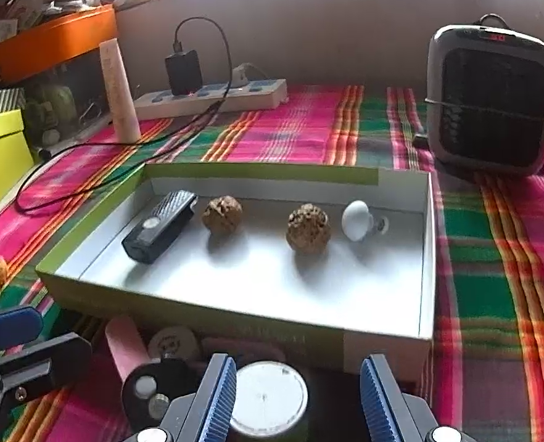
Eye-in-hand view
camera to the grey heater located at 491,102 longer than camera to the white lid located at 270,399?
A: Yes B: No
Answer:
A
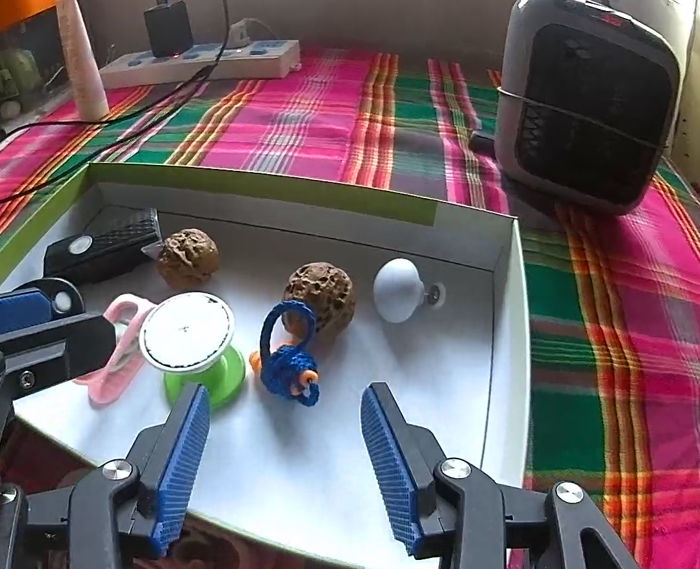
camera to the blue knitted charm located at 288,360 longer than camera to point 270,45?
A: Yes B: No
Answer:
B
